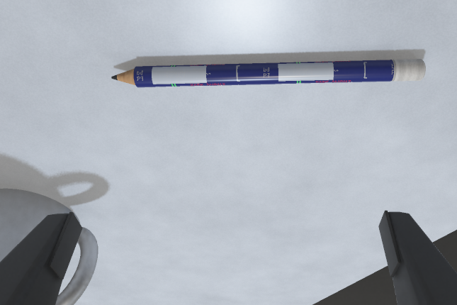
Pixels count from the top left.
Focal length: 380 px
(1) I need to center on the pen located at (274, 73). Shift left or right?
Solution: right
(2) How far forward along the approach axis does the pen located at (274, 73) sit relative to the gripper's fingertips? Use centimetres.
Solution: 7.7 cm
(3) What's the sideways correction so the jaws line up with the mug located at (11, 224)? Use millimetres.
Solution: left 146 mm
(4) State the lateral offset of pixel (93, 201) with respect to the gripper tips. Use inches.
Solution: left 4.2 in
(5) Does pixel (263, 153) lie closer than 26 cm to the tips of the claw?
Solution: yes
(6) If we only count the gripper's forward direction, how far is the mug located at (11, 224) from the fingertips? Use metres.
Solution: 0.066 m
